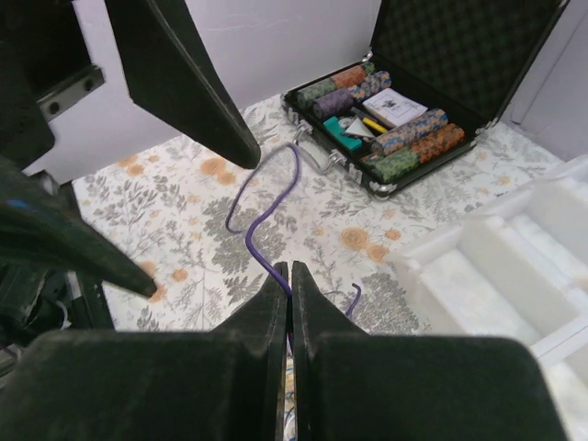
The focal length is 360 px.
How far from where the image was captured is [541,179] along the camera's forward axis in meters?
0.48

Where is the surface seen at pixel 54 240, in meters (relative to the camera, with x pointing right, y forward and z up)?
(-0.072, 0.107, -0.005)

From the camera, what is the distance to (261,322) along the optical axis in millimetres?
85

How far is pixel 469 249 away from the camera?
464 mm

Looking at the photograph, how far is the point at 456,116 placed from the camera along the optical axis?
59.8 centimetres

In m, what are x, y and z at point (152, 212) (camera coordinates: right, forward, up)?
(-0.227, 0.576, 0.019)

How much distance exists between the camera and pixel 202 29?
63.1cm

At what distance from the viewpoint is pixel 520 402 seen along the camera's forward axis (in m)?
0.03

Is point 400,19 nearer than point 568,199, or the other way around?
point 568,199

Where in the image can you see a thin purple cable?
[266, 216]

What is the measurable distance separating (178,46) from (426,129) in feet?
1.72

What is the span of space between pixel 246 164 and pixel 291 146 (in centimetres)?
48.9

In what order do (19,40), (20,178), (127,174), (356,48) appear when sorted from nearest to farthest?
(20,178) → (19,40) → (127,174) → (356,48)

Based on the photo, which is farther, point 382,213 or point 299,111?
point 299,111

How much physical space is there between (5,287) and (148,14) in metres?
0.37

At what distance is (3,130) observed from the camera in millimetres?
132

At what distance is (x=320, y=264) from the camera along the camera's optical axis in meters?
0.49

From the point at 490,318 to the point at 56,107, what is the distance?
46.3 centimetres
